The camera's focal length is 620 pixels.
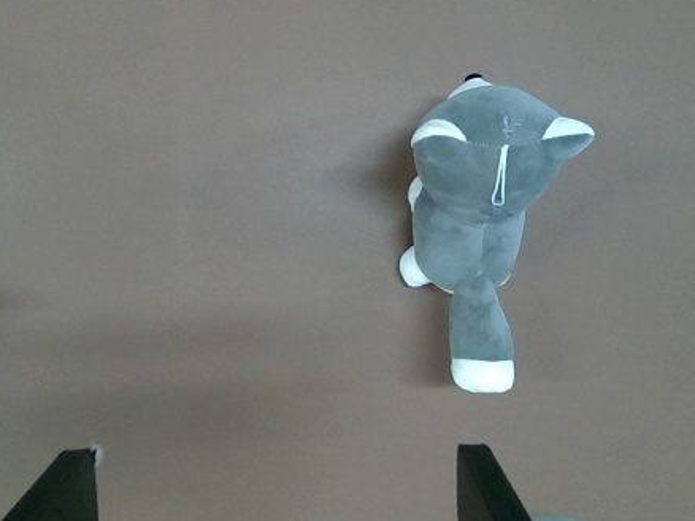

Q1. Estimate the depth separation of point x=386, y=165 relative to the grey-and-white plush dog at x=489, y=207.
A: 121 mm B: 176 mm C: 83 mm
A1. A

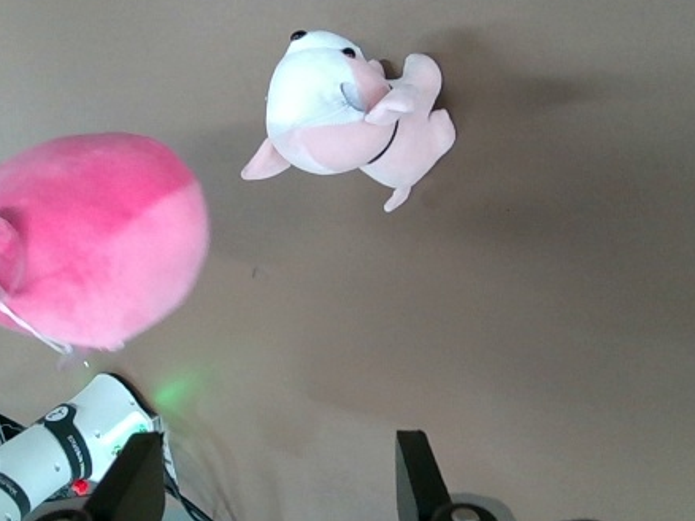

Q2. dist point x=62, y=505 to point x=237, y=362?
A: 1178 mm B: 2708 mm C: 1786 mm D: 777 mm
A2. D

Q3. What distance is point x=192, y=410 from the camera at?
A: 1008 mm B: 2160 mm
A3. A

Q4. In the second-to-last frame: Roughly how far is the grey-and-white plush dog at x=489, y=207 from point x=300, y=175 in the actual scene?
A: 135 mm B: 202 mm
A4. B

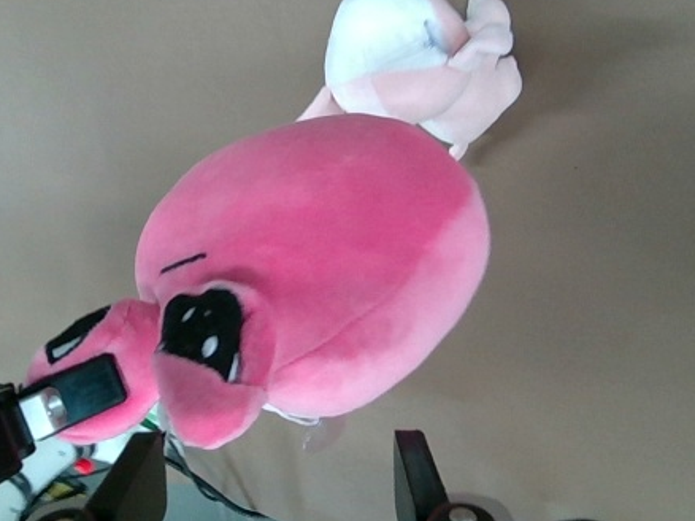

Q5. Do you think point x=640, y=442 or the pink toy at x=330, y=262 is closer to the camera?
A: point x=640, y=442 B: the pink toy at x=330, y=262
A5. B

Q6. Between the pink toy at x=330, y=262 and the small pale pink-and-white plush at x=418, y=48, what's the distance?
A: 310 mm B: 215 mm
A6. B

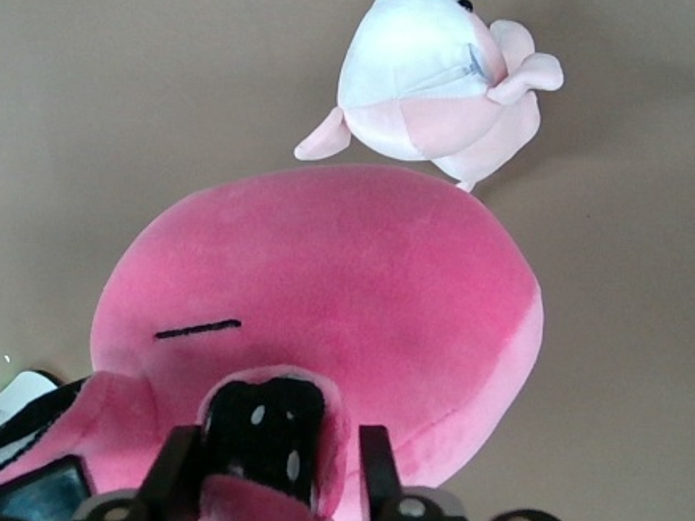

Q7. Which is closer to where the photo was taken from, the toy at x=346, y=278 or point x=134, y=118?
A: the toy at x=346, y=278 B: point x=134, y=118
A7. A

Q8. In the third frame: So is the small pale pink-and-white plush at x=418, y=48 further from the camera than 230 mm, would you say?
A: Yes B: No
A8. A

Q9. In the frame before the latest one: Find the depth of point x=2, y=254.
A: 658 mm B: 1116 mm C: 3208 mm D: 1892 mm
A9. B

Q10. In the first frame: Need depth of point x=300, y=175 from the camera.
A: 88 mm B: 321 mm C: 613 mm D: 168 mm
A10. C

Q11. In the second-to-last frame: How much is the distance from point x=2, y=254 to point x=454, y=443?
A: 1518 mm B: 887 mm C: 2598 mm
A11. B

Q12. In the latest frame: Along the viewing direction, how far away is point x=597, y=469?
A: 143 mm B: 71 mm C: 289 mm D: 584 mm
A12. D

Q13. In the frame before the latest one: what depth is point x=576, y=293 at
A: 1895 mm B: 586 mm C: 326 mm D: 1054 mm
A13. B

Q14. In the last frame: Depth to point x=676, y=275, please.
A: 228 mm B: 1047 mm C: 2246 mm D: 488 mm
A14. D

